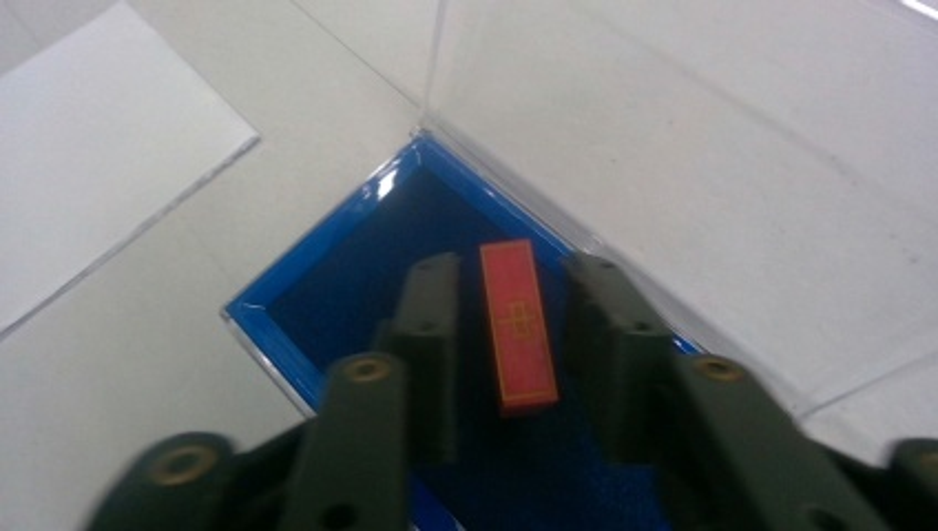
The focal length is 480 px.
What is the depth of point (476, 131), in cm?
17.7
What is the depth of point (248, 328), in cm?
13.7
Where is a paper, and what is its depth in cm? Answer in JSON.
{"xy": [122, 133], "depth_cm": 18.6}
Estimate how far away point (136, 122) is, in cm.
18.8
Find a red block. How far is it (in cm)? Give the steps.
Pixel: (512, 290)
Opposite edges: (492, 330), (543, 324)
Size in pixels = √((543 − 492)² + (330 − 324)²) = 51 px
Real size ≈ 1.0 cm
Depth = focal length × real size / size in pixels = 480 × 1.0 / 51 = 9.4 cm
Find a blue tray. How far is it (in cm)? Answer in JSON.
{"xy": [532, 481], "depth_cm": 12.0}
